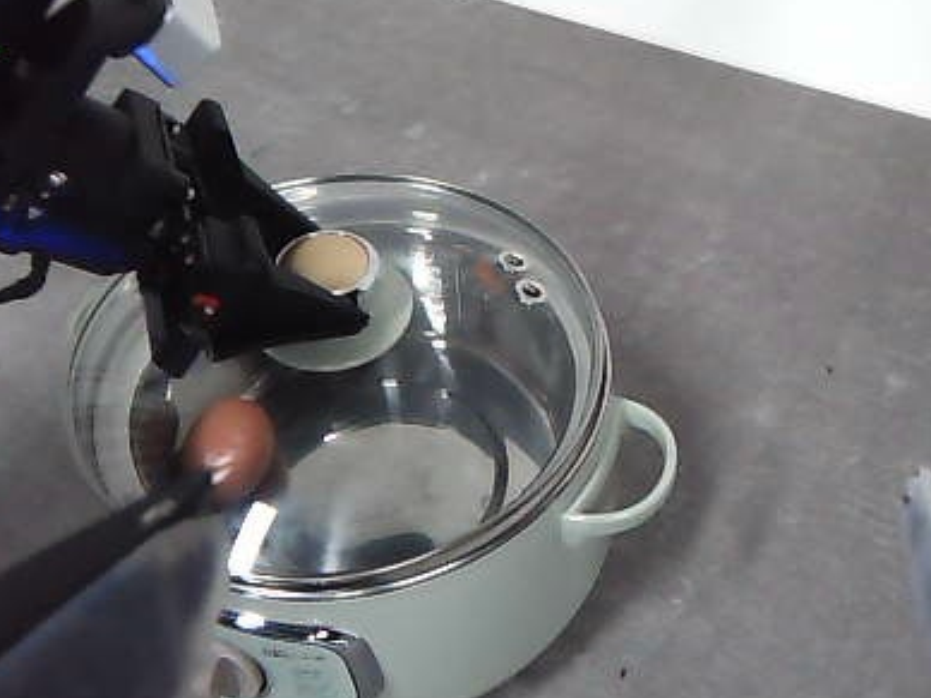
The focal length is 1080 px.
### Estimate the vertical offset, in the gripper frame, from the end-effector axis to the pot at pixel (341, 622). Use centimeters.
down by 20.6 cm

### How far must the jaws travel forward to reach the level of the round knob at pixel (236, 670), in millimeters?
roughly 241 mm

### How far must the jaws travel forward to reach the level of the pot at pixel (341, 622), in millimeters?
roughly 237 mm

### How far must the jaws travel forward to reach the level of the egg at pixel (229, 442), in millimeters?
roughly 361 mm

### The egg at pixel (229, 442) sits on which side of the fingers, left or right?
left

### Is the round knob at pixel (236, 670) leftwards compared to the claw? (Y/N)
Y

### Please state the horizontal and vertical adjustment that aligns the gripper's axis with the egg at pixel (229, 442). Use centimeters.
left by 16.7 cm, then down by 19.5 cm

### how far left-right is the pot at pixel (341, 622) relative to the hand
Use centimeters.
left by 8.8 cm

